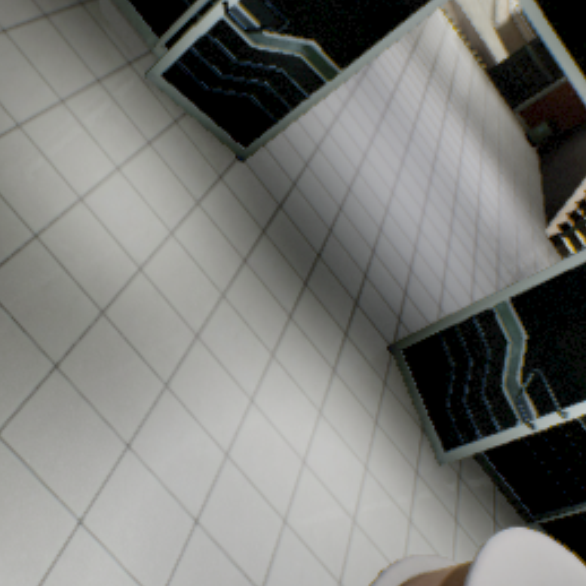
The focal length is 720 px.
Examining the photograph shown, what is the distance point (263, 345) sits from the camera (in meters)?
4.62

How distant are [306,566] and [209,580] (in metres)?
0.79

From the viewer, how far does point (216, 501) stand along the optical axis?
3.53 metres

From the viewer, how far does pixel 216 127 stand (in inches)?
213

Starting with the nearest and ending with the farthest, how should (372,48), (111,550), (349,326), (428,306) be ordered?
(111,550)
(372,48)
(349,326)
(428,306)

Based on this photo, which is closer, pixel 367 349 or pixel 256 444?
pixel 256 444

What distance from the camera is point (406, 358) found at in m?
6.07

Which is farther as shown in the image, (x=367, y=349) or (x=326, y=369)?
(x=367, y=349)

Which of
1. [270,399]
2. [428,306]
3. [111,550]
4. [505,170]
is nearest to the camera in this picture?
[111,550]

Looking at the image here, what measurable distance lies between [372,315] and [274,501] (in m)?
2.57

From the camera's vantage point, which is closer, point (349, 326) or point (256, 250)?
point (256, 250)

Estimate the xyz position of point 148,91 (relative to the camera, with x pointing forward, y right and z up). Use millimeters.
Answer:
(5021, -1027, 1378)

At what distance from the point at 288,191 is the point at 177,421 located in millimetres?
2946

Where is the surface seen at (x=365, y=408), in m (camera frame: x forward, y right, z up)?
(5.31, 0.47, -0.84)

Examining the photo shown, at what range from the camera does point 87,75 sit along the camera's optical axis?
14.7ft

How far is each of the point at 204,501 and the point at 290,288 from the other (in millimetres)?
2138

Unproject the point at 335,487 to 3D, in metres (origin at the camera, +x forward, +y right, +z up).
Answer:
(4.49, 0.23, -1.20)

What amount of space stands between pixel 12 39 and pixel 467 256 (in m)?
6.47

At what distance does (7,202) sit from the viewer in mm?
3352

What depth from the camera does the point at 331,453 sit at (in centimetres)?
464

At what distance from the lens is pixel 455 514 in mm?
5642

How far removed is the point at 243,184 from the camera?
549 cm

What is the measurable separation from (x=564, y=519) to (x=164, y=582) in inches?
180
